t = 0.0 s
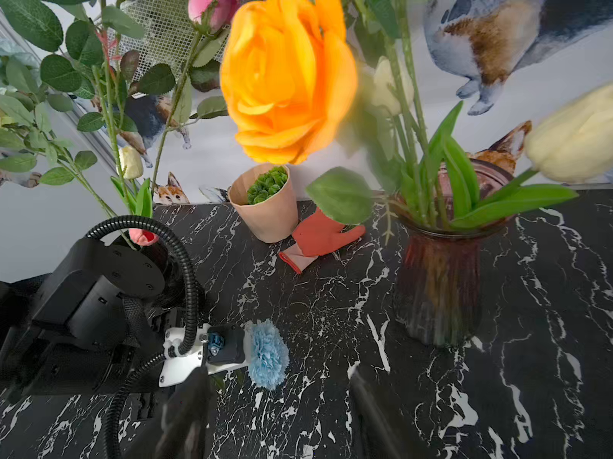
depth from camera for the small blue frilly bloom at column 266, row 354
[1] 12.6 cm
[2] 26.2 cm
2
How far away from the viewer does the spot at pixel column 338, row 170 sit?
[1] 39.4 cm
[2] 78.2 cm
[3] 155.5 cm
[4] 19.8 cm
4
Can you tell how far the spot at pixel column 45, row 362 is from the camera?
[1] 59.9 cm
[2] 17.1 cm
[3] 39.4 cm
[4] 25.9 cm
2
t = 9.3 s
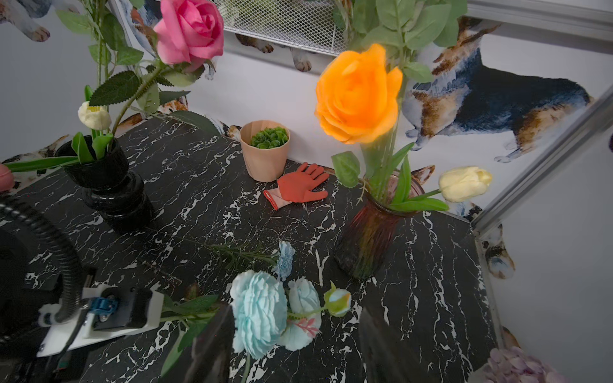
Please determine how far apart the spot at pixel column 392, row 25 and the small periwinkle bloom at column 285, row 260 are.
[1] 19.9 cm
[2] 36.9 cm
2
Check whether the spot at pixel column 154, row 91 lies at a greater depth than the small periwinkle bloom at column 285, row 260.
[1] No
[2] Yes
1
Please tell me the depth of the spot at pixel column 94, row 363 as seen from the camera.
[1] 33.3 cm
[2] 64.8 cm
1
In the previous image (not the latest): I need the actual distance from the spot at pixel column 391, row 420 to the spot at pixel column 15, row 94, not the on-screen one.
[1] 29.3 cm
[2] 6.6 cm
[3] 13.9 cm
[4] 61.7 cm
4
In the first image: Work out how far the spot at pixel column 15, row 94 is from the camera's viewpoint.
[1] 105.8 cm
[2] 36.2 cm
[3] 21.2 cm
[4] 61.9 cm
2
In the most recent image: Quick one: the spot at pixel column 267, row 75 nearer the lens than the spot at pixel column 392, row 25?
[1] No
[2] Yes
1
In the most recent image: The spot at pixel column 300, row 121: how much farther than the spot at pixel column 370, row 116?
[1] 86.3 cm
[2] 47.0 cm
2
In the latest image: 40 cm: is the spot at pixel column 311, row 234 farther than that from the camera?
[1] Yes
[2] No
1
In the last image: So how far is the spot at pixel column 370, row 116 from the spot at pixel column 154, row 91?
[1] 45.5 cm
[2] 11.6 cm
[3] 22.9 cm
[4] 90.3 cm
3
